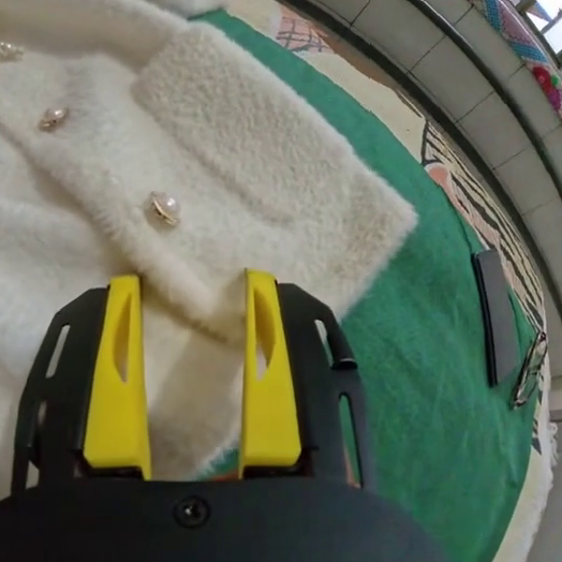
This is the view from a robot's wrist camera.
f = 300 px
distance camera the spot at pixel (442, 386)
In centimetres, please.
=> 30.5cm
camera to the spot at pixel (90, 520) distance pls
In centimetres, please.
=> 3.5cm
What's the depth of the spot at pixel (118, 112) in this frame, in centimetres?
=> 17.1cm
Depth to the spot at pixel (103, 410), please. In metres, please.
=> 0.060m
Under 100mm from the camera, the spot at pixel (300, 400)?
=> Yes
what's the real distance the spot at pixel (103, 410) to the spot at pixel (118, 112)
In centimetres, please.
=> 20.1cm
